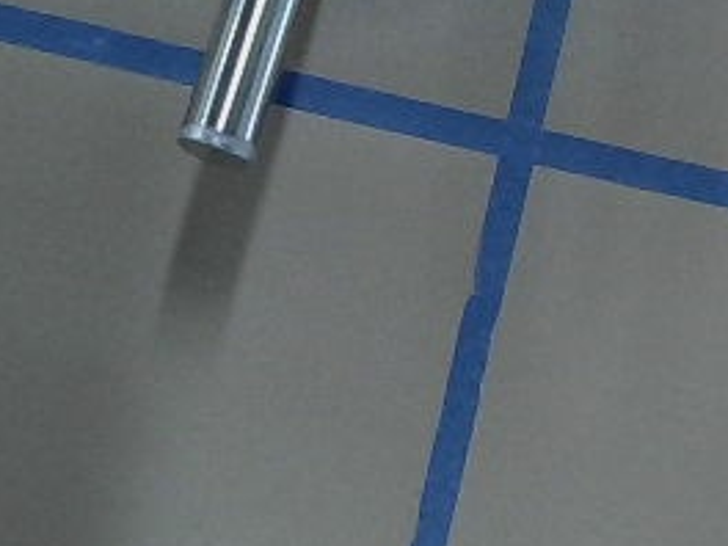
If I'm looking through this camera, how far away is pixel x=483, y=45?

about 0.355 m

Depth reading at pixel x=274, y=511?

about 0.346 m

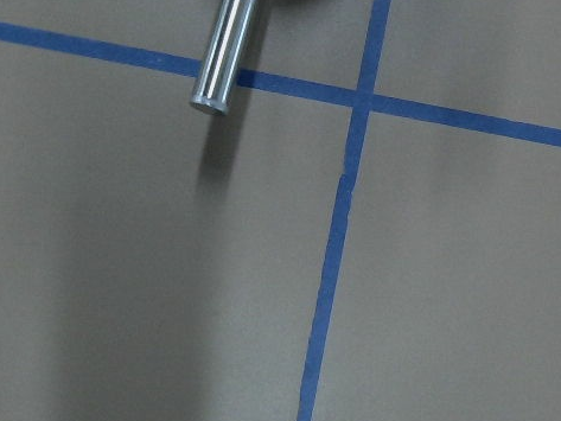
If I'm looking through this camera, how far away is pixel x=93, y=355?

about 0.326 m

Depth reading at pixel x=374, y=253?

about 0.321 m

